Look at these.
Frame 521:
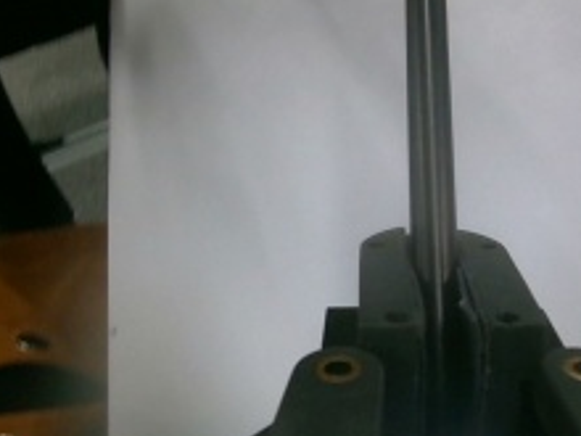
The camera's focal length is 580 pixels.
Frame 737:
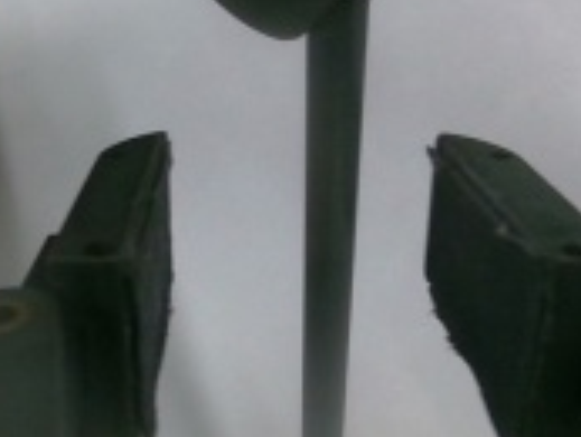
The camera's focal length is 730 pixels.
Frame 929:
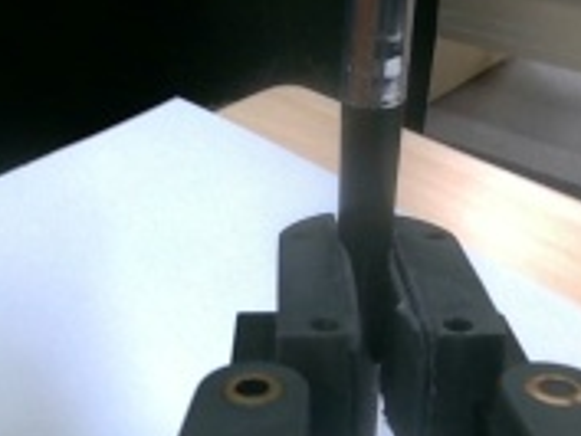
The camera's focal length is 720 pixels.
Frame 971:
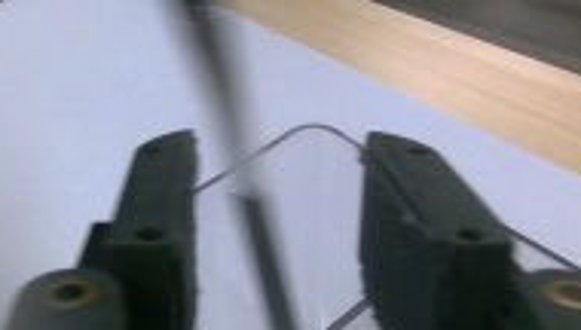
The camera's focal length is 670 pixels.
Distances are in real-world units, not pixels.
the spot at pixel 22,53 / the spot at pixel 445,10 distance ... 1491 mm.
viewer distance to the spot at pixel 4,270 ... 261 mm.
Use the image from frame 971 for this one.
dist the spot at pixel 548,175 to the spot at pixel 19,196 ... 231 mm.
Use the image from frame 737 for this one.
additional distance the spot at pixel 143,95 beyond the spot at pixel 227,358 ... 86 mm.
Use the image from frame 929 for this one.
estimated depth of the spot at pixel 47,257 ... 391 mm.
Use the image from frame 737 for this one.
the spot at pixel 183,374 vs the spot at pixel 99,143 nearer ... The spot at pixel 183,374.
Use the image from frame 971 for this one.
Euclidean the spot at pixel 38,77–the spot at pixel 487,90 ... 254 mm.
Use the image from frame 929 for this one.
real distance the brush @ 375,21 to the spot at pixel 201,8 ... 862 mm.
